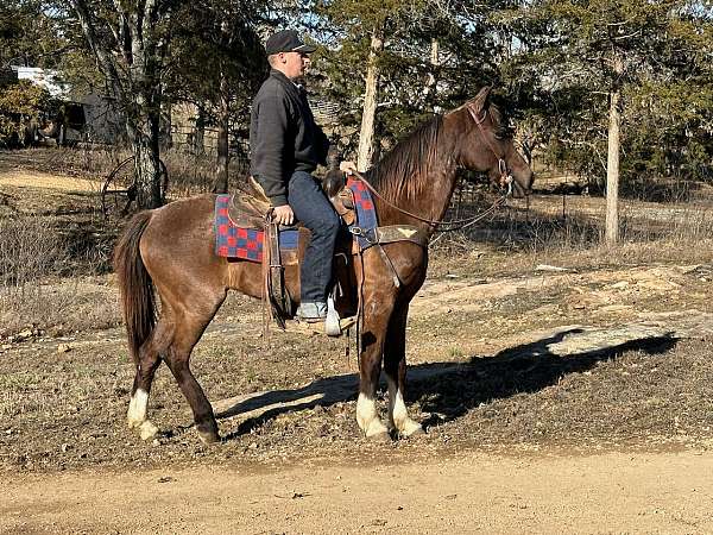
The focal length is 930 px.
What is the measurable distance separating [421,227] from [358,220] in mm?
513

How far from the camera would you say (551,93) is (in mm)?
22203

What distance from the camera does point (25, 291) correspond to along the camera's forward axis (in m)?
14.8

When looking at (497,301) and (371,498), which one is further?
(497,301)

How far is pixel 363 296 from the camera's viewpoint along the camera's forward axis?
7.07 meters

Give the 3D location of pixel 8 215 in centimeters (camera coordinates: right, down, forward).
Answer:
(-870, -129, 2316)

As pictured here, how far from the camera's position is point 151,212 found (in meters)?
7.57

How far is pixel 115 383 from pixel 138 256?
7.74 feet

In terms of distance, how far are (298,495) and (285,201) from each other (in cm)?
215

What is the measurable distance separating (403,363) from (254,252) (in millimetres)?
1565

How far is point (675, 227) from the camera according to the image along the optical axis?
20.6 m

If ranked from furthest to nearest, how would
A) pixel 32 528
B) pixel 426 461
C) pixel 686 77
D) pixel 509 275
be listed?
pixel 686 77 > pixel 509 275 > pixel 426 461 > pixel 32 528

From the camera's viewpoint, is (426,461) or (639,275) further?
(639,275)

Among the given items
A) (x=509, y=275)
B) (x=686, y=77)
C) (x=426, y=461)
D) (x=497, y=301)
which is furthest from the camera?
(x=686, y=77)

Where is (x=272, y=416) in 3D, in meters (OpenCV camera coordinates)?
(-0.72, 1.28, 7.93)

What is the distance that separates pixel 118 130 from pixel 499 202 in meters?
24.9

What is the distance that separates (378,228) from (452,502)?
2.23 m

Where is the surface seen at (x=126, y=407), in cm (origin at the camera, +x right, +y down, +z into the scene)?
(-208, 127, 838)

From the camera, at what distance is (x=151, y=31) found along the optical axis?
75.4 ft

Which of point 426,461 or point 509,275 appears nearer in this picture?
point 426,461

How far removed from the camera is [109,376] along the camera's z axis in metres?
9.84

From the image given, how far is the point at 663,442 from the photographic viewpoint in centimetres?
696

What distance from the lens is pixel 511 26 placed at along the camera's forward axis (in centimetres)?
2156
